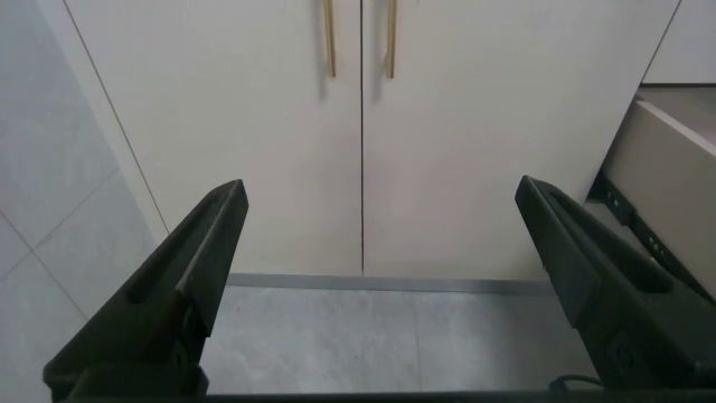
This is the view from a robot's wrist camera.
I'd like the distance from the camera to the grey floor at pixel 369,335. Roughly 877 mm.
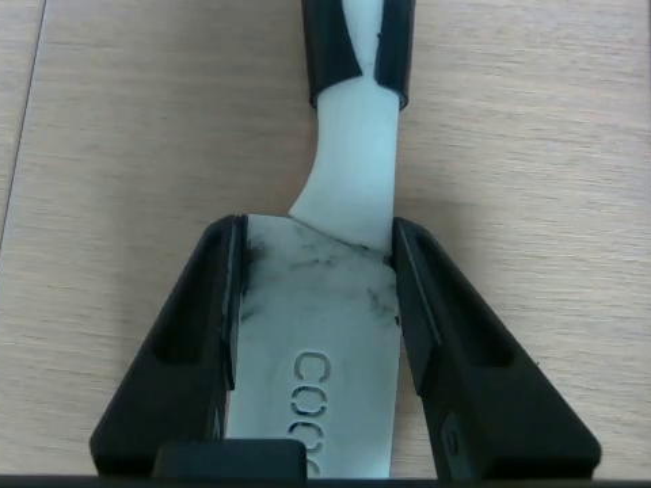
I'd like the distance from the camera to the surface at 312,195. Roughly 134 mm.
